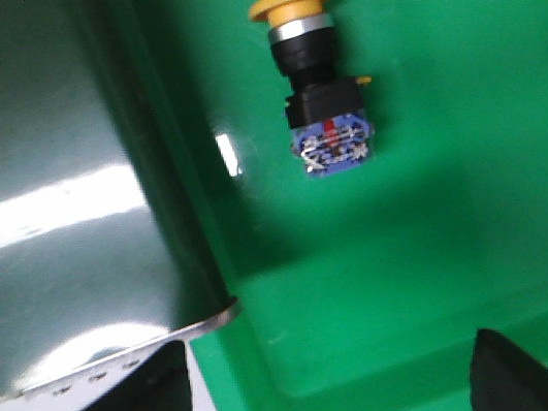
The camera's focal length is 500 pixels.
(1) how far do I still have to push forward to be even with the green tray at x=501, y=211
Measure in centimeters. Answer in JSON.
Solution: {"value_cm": 14.2}
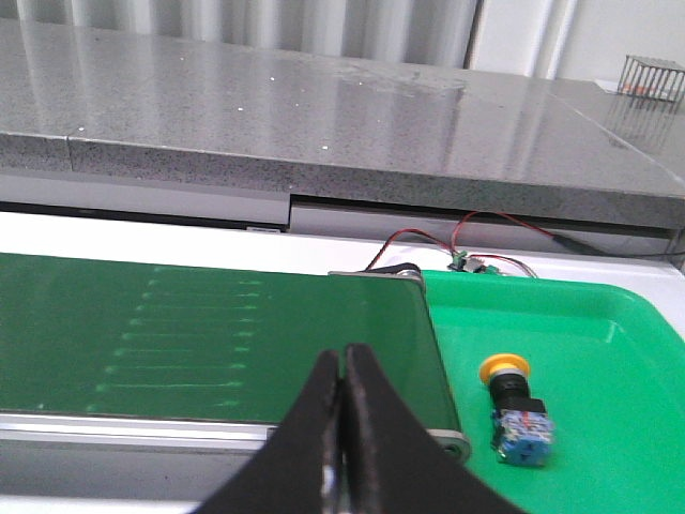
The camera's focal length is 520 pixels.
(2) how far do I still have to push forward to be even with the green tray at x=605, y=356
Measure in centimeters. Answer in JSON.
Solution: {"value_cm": 29.6}
